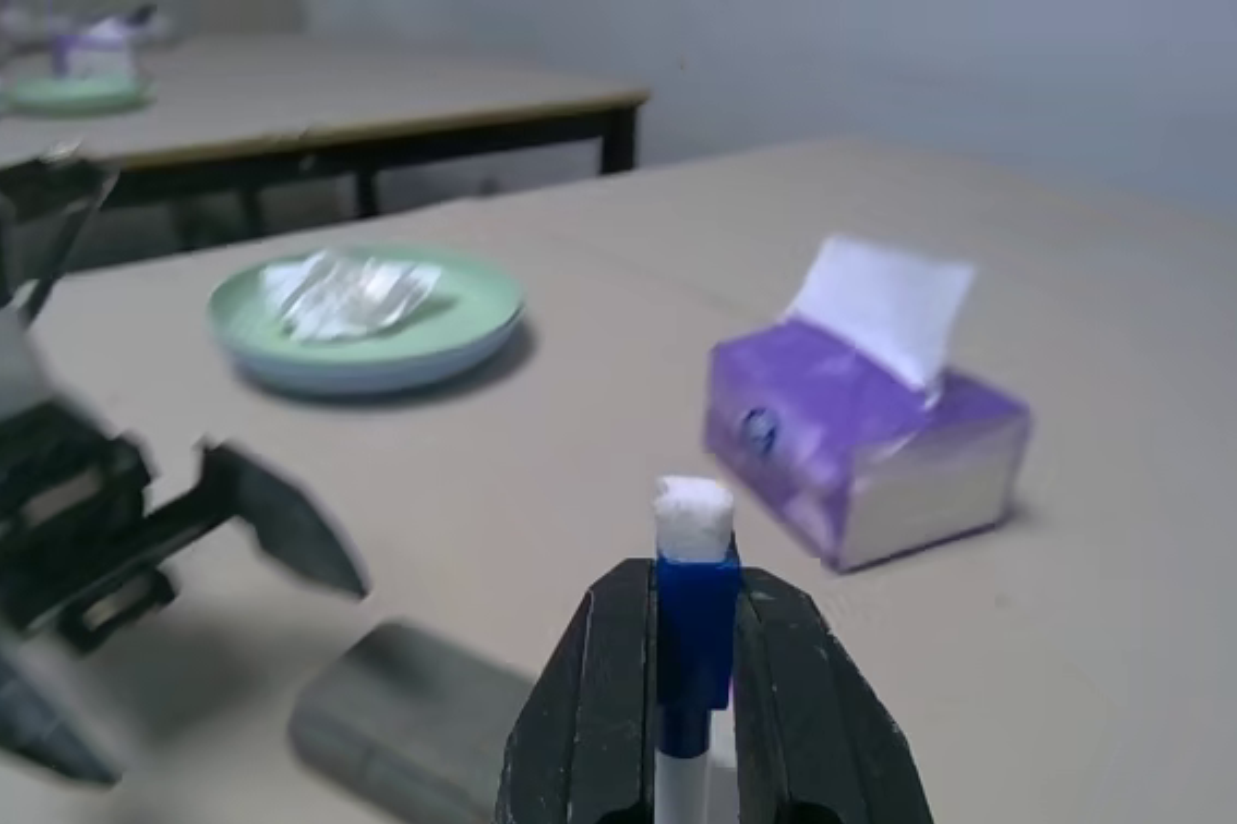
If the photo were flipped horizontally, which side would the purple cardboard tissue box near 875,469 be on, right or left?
left

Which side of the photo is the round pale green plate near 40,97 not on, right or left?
right

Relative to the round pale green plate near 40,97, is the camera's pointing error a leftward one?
no

